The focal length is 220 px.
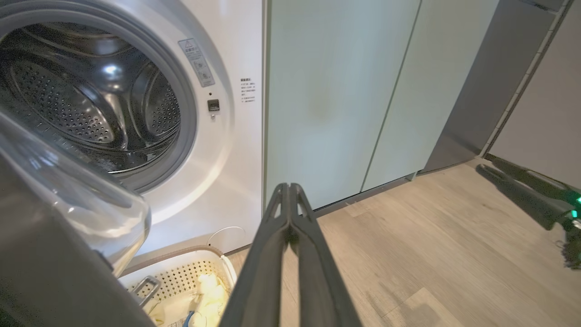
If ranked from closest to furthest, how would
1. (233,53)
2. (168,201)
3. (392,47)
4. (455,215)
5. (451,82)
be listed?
(233,53) < (168,201) < (392,47) < (451,82) < (455,215)

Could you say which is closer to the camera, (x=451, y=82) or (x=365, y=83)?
(x=365, y=83)

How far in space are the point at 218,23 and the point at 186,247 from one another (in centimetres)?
50.5

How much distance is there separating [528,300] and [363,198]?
1.970 feet

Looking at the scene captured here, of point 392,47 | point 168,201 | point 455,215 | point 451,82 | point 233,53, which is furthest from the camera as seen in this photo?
point 455,215

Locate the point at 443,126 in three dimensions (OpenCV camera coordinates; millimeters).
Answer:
(654, -139, 932)

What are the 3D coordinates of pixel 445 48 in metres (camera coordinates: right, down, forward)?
(0.479, -0.341, 0.667)

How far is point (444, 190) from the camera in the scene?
107.2 centimetres

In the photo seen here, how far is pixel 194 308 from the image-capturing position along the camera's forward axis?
1.726ft

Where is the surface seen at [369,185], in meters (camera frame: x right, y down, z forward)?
(0.317, 0.104, 0.882)

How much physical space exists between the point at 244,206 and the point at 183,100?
0.30 m

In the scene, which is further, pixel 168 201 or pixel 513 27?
pixel 513 27

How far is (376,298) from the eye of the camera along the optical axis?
2.019ft

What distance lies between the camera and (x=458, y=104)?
0.90m

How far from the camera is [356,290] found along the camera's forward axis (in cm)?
63.0

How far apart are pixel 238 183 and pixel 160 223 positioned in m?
0.18

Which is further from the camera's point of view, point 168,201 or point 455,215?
point 455,215

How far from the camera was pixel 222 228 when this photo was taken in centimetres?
58.4

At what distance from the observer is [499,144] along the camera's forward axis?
4.146 feet

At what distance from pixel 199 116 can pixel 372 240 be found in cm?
69.7

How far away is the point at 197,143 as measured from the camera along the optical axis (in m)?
0.45

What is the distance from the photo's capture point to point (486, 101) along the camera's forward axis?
3.384ft

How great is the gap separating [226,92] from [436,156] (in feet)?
3.49
